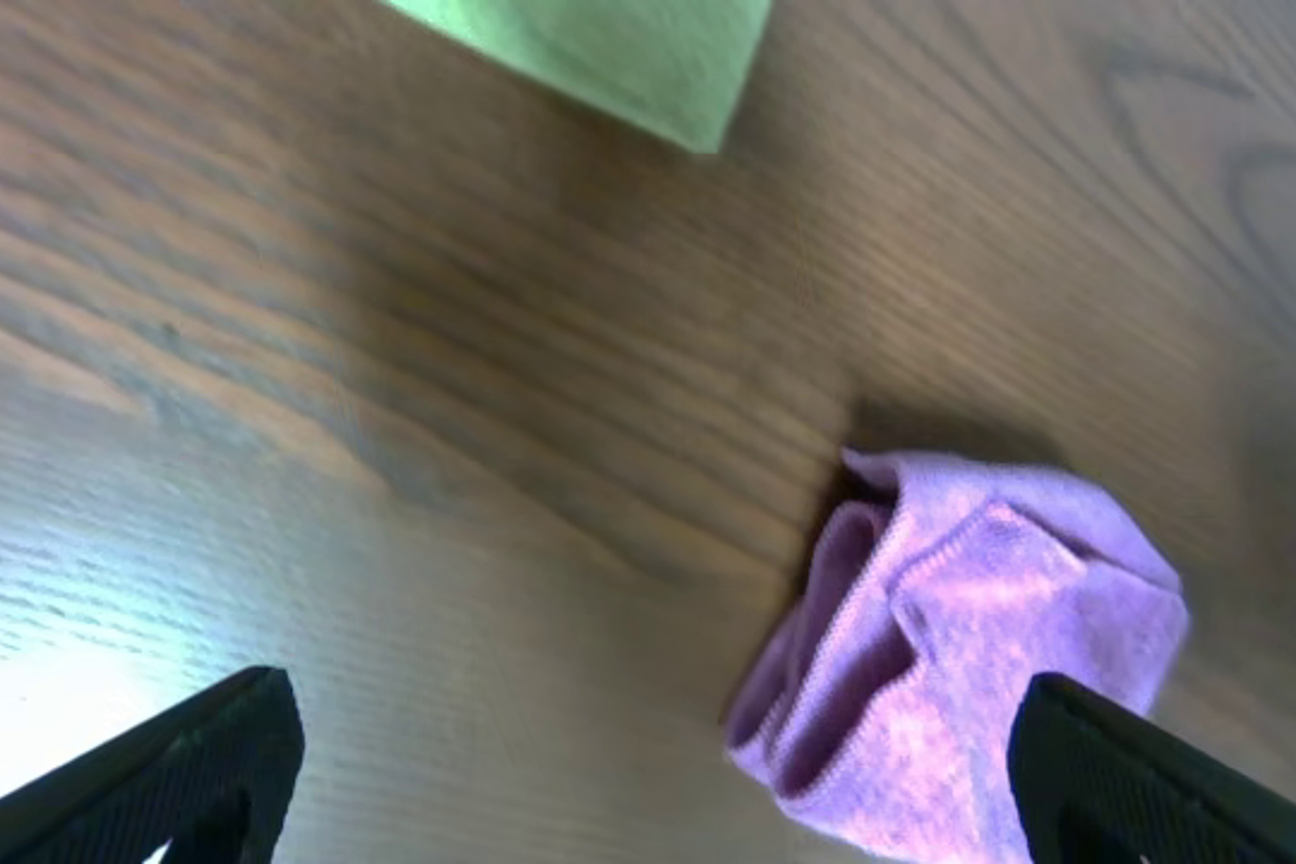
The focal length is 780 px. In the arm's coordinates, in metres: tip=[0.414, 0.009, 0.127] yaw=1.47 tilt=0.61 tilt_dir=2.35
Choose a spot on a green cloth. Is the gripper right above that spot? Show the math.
Green cloth: pixel (649, 58)
Going straight down, the gripper lands at: (448, 551)
Gap right in the picture ≈ 0.049 m
Gap up in the picture ≈ 0.138 m
Picture right, in the arm's axes = (cos(yaw), sin(yaw)) = (cos(1.47), sin(1.47)) = (0.101, 0.995)
Picture up, in the arm's axes = (-sin(yaw), cos(yaw)) = (-0.995, 0.101)
Move = gap right × picture right + gap up × picture up = 0.049 × (0.101, 0.995) + 0.138 × (-0.995, 0.101) = (-0.132, 0.063) m
Target = tip + move = (0.414, 0.009) + (-0.132, 0.063) = (0.282, 0.072) m
Length of the move = √((-0.132)² + 0.063²) = 0.146 m
Lined up (within 0.02 m)? 0.146 ≥ 0.02, so no
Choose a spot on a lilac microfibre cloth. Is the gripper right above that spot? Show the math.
Lilac microfibre cloth: pixel (994, 579)
Going straight down, the gripper lands at: (448, 551)
Gap right in the picture ≈ 0.156 m
Gap up in the picture ≈ -0.009 m
Picture right, in the arm's axes = (cos(yaw), sin(yaw)) = (cos(1.47), sin(1.47)) = (0.101, 0.995)
Picture up, in the arm's axes = (-sin(yaw), cos(yaw)) = (-0.995, 0.101)
Move = gap right × picture right + gap up × picture up = 0.156 × (0.101, 0.995) + (-0.009) × (-0.995, 0.101) = (0.025, 0.154) m
Target = tip + move = (0.414, 0.009) + (0.025, 0.154) = (0.439, 0.163) m
Length of the move = √(0.025² + 0.154²) = 0.156 m
Lined up (within 0.02 m)? 0.156 ≥ 0.02, so no
